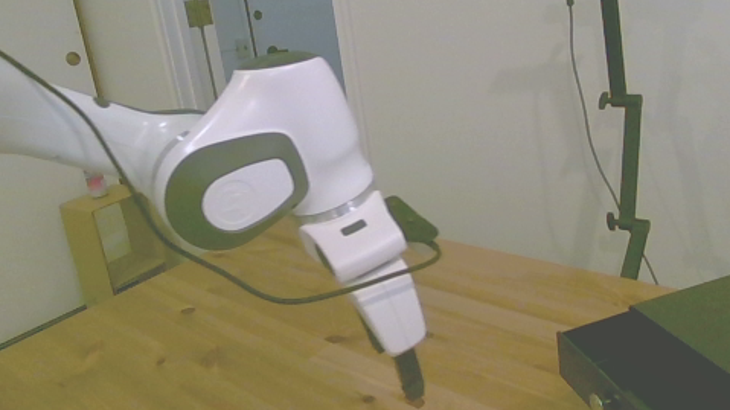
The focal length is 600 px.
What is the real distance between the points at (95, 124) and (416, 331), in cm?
31.7
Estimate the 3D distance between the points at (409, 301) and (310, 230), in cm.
10.2
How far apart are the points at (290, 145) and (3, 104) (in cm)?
20.2
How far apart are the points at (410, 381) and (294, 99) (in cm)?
28.9
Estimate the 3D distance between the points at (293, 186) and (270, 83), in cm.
8.2
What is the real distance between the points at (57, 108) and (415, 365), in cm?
37.8
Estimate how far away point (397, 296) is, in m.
0.480
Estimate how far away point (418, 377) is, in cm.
56.2
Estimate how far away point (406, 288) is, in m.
0.482
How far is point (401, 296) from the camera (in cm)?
48.1
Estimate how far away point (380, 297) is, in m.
0.477
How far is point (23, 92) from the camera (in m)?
0.447
